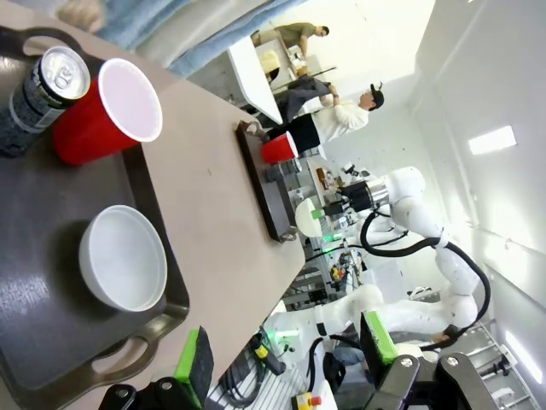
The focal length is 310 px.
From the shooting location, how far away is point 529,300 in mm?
2320

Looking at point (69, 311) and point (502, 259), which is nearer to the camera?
point (69, 311)

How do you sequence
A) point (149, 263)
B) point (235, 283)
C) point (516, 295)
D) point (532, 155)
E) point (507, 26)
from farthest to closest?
point (516, 295) > point (532, 155) > point (507, 26) > point (235, 283) > point (149, 263)

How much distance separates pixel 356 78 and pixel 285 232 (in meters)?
3.636

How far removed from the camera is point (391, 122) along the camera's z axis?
177.05 inches

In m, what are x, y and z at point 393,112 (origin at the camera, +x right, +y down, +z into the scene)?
(1.906, -1.533, 4.467)

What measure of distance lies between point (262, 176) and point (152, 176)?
1.870 ft

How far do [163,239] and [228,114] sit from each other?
1.882 ft

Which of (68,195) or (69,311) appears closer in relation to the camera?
(69,311)

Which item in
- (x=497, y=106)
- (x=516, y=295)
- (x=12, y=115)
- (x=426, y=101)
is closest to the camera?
(x=12, y=115)

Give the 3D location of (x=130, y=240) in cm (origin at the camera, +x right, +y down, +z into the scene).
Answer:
(-16.5, 3.6, 33.5)

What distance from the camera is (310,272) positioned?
2932 millimetres

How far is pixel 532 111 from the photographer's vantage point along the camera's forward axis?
1729 millimetres

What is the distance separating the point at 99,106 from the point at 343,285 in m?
2.825

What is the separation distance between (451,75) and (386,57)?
3.918 feet

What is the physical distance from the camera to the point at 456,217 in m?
3.886

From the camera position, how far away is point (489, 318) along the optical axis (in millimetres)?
3241

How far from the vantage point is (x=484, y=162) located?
2782 millimetres

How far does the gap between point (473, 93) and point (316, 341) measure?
115.36 inches

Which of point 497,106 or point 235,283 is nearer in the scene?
point 235,283

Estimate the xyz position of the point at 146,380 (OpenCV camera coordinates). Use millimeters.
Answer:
(-150, 202, 307)

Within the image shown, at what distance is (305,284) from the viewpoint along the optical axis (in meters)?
2.932

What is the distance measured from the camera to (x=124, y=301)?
29.2 cm
